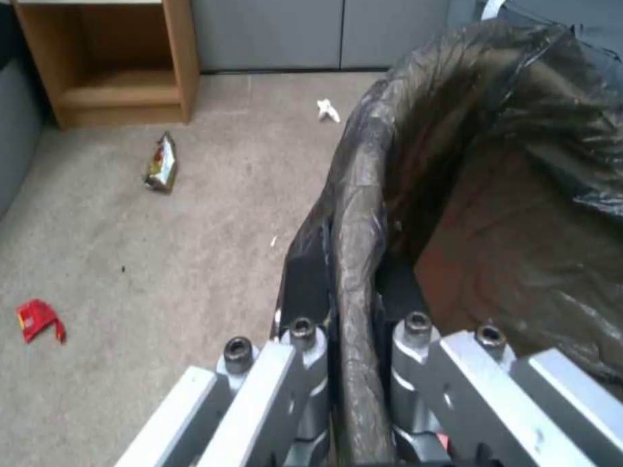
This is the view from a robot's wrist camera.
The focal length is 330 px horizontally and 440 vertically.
Operator: What's the extra depth of the surface at x=356, y=35 beyond the surface at x=77, y=41, in mm? No need to be exact.
Robot: 238 mm
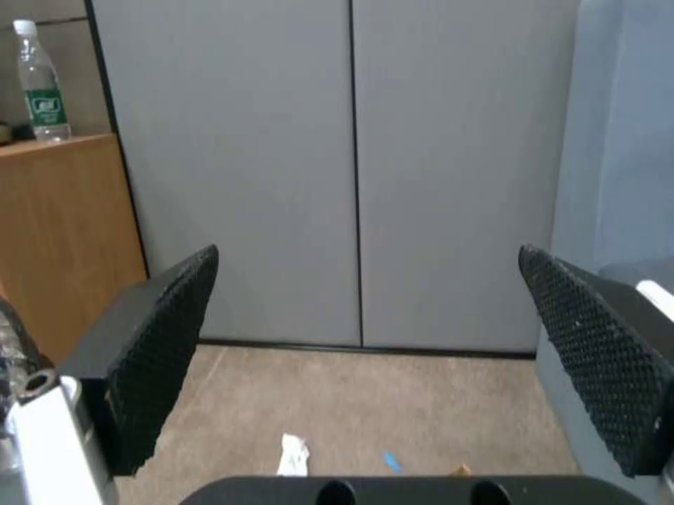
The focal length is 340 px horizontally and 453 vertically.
Operator: What's the extra depth of the surface at x=490, y=233 beyond the surface at x=596, y=259, in mm? No need to be exact.
Robot: 203 mm
